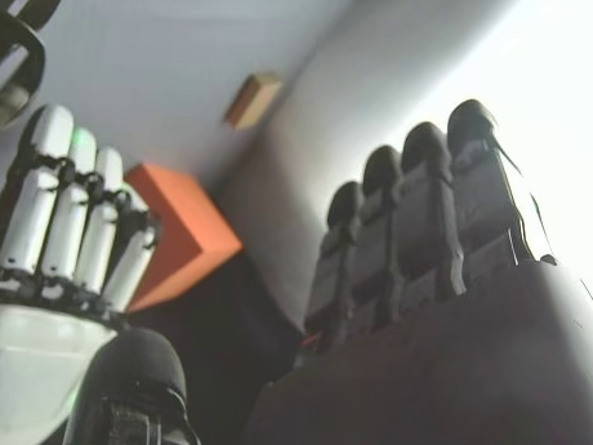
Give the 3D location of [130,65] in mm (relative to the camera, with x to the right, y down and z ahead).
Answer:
(-106, -101, 301)

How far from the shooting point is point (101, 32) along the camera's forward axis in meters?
0.26

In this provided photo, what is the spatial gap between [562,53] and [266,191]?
356 mm

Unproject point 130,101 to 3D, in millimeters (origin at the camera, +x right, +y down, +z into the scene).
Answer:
(-118, -86, 333)

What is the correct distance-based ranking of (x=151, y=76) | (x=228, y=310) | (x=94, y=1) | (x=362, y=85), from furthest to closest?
(x=228, y=310) → (x=362, y=85) → (x=151, y=76) → (x=94, y=1)

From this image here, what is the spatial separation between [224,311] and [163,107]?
0.33 meters

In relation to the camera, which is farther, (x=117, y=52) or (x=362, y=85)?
(x=362, y=85)

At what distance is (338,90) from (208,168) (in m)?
0.18

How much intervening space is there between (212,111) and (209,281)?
0.29 meters

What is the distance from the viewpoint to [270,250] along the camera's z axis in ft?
2.01

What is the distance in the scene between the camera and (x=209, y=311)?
610mm

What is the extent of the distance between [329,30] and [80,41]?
0.23 m

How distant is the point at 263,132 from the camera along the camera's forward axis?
526mm

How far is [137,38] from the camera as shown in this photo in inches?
11.16

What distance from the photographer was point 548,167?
1.232 feet

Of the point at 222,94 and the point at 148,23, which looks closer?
the point at 148,23

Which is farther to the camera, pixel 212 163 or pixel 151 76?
pixel 212 163

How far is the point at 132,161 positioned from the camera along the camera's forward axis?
412 millimetres

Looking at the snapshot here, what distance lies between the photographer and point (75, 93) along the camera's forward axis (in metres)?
0.29

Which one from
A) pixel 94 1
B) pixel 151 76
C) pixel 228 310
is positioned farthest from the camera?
pixel 228 310

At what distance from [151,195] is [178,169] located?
0.07 meters

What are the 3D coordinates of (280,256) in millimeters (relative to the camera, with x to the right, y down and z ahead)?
(-23, 48, 605)

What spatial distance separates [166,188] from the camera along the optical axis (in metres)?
0.44
